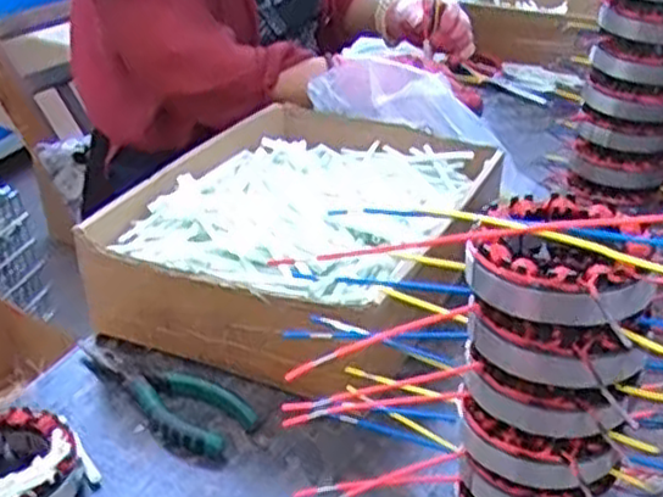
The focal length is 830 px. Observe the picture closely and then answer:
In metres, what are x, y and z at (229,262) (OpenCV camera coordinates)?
(-0.072, 0.010, 0.591)

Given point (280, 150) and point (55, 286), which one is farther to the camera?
point (55, 286)

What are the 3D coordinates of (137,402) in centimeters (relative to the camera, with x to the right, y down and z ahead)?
(-13.2, 10.5, 57.1)

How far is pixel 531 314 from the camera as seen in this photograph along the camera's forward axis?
1.220ft

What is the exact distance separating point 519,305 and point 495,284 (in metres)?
0.016

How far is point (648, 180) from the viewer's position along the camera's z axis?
0.728m

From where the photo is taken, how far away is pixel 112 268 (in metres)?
0.609

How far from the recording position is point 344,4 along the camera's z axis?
117.2 cm

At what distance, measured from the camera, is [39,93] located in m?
1.198

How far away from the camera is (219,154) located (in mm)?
742

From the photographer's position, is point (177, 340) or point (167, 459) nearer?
point (167, 459)

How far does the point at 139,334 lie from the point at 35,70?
0.719 meters

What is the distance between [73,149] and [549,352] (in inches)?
35.91

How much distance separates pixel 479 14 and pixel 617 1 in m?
0.693

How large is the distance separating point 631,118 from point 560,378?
40.9cm

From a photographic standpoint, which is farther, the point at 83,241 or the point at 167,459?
the point at 83,241

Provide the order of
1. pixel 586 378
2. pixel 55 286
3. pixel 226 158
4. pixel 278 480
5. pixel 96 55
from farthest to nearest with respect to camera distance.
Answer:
pixel 55 286
pixel 96 55
pixel 226 158
pixel 278 480
pixel 586 378

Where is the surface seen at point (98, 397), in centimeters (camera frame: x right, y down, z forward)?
(-16.2, 10.4, 58.4)

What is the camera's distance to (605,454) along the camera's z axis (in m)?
0.410

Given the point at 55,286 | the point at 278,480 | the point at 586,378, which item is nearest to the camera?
the point at 586,378

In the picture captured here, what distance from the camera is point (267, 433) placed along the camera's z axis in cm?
54.7

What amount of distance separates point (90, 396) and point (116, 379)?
2.0 centimetres

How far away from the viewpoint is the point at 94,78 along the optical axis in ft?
3.607
